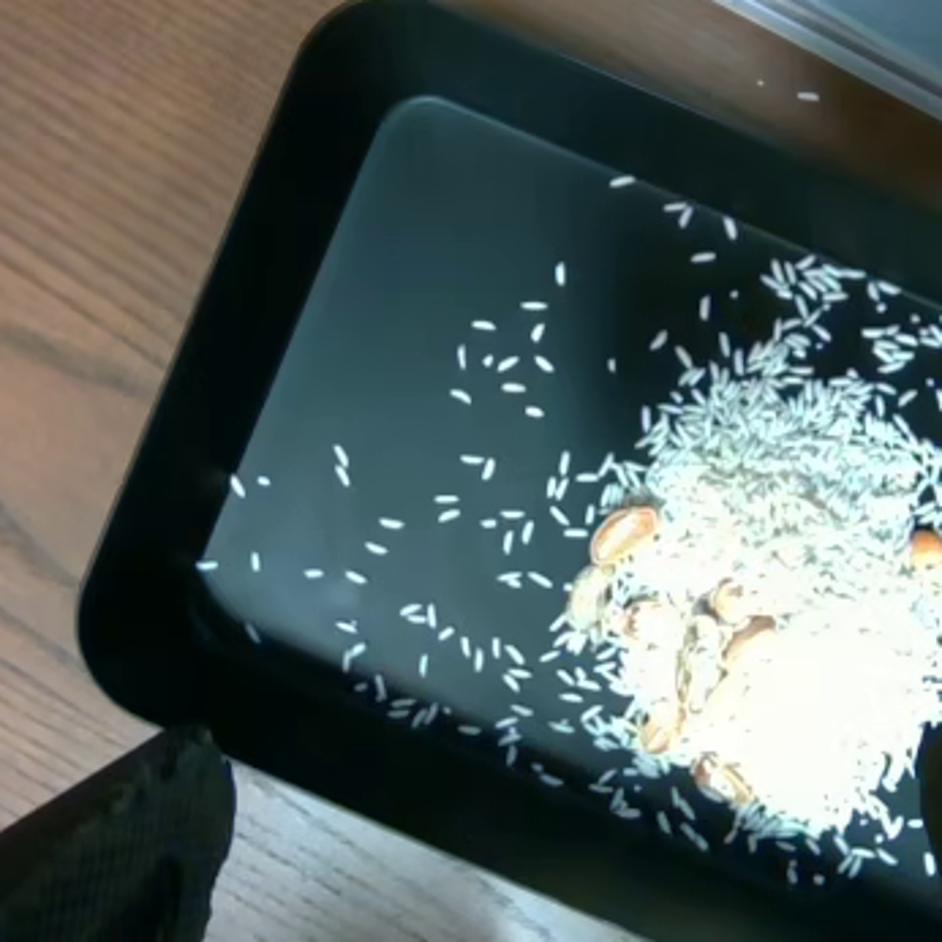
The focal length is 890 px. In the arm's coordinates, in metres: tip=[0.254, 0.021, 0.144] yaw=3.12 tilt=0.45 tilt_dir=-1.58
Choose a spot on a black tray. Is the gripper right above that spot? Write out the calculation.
Black tray: at (453, 140)
Spot straight below the gripper: (564, 572)
Error right in the picture: about -0.033 m
Error up in the picture: about 0.120 m
Picture right, in the arm's axes = (cos(yaw), sin(yaw)) = (cos(3.12), sin(3.12)) = (-1.000, 0.022)
Picture up, in the arm's axes = (-sin(yaw), cos(yaw)) = (-0.022, -1.000)
Move = error right * picture right + error up * picture up = -0.033 * (-1.000, 0.022) + 0.120 * (-0.022, -1.000) = (0.030, -0.121) m
Goal = tip + move = (0.254, 0.021) + (0.030, -0.121) = (0.284, -0.100) m
Length of the move = sqrt(0.030^2 + (-0.121)^2) = 0.125 m
Lined up (within 0.02 m)? 0.125 >= 0.02, so no
